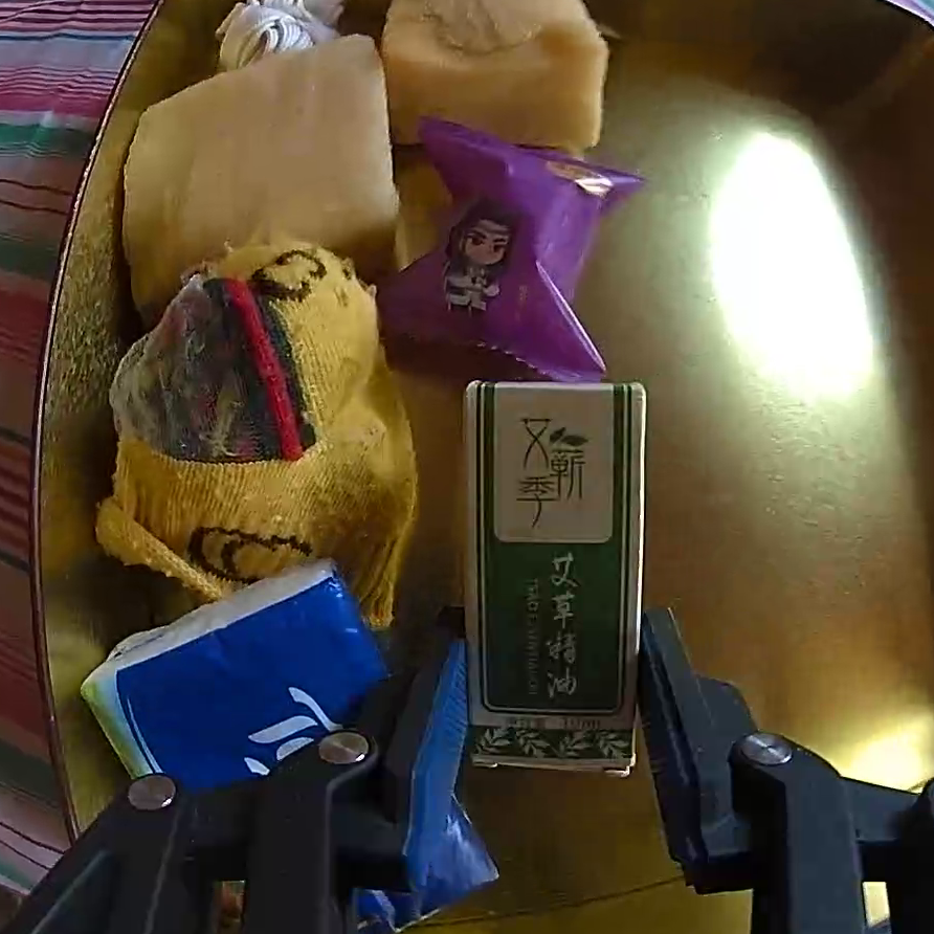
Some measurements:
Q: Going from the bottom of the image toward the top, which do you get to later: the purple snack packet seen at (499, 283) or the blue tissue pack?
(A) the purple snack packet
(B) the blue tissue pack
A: A
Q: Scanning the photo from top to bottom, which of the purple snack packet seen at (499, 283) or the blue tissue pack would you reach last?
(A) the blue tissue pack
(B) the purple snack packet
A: A
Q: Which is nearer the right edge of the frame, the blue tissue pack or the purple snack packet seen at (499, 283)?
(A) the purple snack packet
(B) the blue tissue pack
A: A
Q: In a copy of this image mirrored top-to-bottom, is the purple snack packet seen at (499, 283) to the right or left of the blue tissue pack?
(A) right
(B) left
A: A
